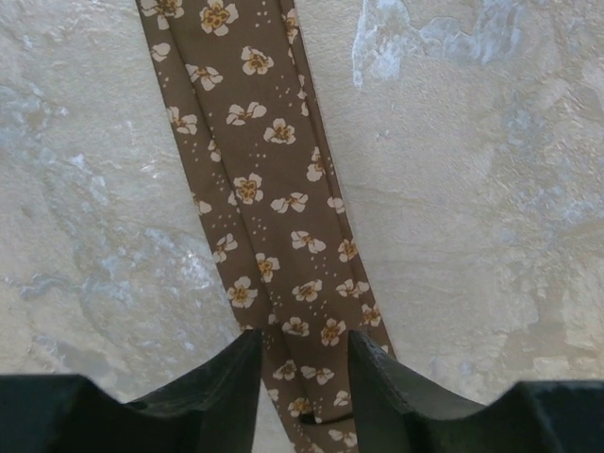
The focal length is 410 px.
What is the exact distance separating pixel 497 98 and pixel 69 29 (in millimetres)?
145

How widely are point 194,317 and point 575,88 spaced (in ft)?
0.546

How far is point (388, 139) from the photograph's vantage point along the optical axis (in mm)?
147

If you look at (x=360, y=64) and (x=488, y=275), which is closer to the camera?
(x=360, y=64)

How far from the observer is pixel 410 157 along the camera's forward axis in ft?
0.489

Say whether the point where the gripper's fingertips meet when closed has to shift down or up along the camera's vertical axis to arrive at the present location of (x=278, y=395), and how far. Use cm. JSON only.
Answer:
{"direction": "down", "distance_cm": 3.4}

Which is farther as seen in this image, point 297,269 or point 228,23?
point 297,269

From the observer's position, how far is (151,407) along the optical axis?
0.071 metres

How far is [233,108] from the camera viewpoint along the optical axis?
13.5 cm

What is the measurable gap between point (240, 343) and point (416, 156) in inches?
3.53

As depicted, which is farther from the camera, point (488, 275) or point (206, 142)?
point (488, 275)

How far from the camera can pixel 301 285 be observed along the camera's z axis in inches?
6.06

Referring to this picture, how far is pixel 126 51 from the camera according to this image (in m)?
0.134

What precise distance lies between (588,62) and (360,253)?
0.346 feet

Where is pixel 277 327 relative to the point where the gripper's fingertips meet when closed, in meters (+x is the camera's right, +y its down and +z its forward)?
(-0.010, 0.002, 0.017)

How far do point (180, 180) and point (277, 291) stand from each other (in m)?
0.054

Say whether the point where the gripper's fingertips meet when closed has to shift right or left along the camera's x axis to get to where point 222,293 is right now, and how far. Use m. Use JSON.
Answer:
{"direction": "left", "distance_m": 0.032}

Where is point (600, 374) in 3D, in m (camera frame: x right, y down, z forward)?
(0.138, 0.068, 0.183)

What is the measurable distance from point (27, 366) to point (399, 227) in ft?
0.526

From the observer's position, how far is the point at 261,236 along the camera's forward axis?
0.149 metres

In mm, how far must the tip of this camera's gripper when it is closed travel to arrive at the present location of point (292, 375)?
34

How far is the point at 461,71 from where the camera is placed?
141 millimetres

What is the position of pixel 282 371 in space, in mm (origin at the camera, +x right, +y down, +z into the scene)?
(-8, 60, 169)

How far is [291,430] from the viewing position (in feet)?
0.590

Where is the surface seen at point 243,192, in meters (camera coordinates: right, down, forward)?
(-0.020, -0.012, 0.144)
